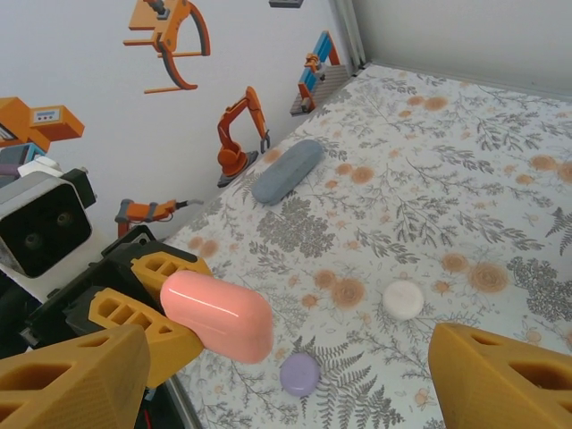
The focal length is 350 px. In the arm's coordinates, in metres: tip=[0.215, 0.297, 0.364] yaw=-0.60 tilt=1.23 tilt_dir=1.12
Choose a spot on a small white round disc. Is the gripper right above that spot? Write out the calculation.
Small white round disc: pixel (404, 299)
Spot straight below the gripper: below the picture
Error right in the picture ≈ 0.019 m
Error up in the picture ≈ 0.174 m
Picture right, in the arm's axes = (cos(yaw), sin(yaw)) = (cos(-0.60), sin(-0.60)) = (0.825, -0.565)
Picture up, in the arm's axes = (-sin(yaw), cos(yaw)) = (0.565, 0.825)
Move = error right × picture right + error up × picture up = 0.019 × (0.825, -0.565) + 0.174 × (0.565, 0.825) = (0.114, 0.133) m
Goal = tip + move = (0.215, 0.297) + (0.114, 0.133) = (0.329, 0.430) m
Distance to move = √(0.114² + 0.133²) = 0.175 m
Lined up (within 0.02 m)? 0.175 ≥ 0.02, so no
